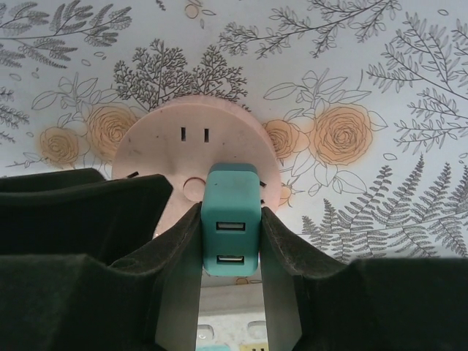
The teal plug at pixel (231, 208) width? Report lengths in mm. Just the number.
25
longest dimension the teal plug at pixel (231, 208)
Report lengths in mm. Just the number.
57
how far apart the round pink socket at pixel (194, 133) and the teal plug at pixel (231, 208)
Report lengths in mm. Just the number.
53
